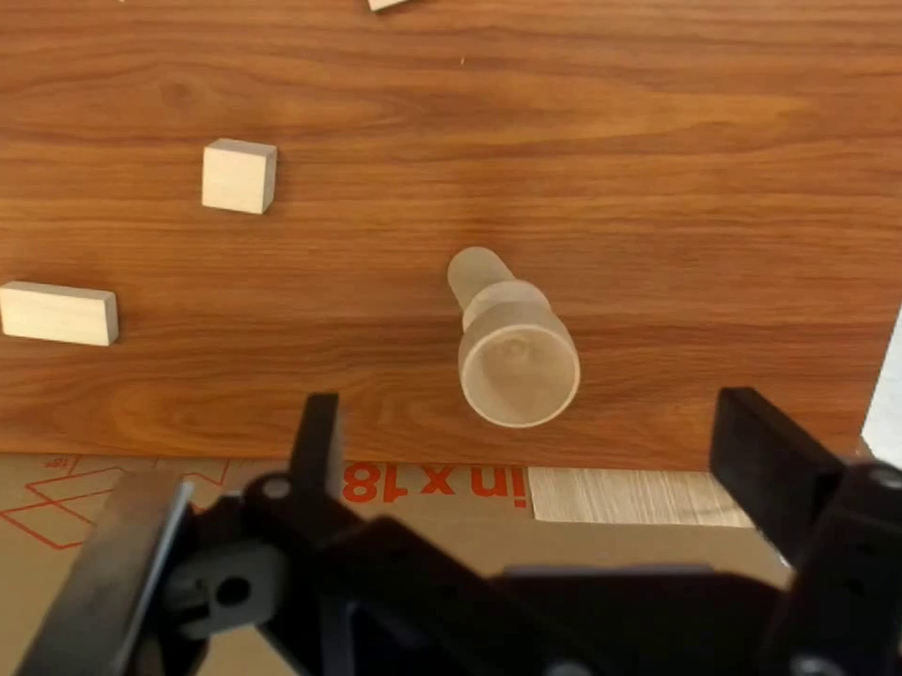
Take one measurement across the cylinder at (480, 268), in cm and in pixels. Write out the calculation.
Real size ~ 3.0 cm
Edge pixels: (450, 287), (499, 258)
Size in the image = sqrt((499 - 450)**2 + (287 - 258)**2) = 57 px
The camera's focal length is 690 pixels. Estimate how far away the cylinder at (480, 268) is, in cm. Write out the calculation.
Depth = focal length * real size / size in the image = 690 * 3.0 / 57 = 36.3 cm
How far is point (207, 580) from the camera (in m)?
0.11
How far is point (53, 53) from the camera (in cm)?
34.6
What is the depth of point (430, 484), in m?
0.44
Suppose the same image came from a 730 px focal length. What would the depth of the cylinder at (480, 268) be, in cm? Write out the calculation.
Depth = focal length * real size / size in the image = 730 * 3.0 / 57 = 38.4 cm
